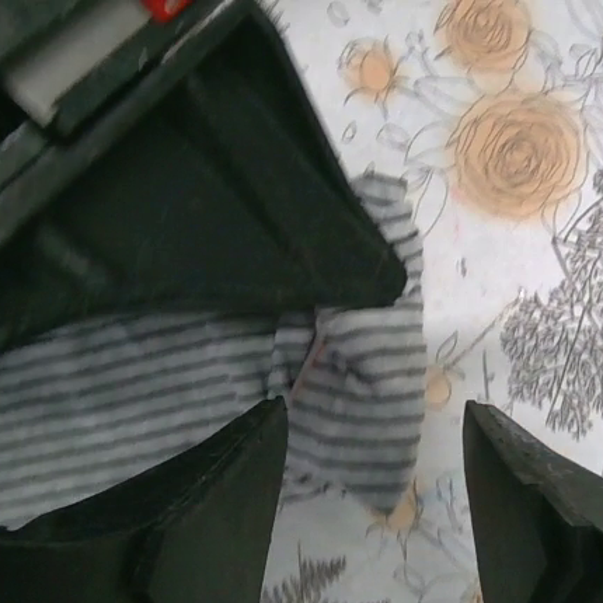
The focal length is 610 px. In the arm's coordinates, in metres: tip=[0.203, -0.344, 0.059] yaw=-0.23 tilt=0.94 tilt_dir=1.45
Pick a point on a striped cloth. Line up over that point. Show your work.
Striped cloth: at (91, 403)
Spot straight below the gripper: (382, 412)
Gap right in the image ~ -0.093 m
Gap up in the image ~ 0.002 m
Image right, in the arm's axes = (cos(yaw), sin(yaw)) = (cos(-0.23), sin(-0.23)) = (0.974, -0.228)
Image up, in the arm's axes = (-sin(yaw), cos(yaw)) = (0.228, 0.974)
Move = gap right * image right + gap up * image up = -0.093 * (0.974, -0.228) + 0.002 * (0.228, 0.974) = (-0.090, 0.023) m
Goal = tip + move = (0.203, -0.344) + (-0.090, 0.023) = (0.113, -0.321) m
Distance to move = sqrt((-0.090)**2 + 0.023**2) = 0.093 m
Already lined up (within 0.02 m)? 0.093 >= 0.02, so no
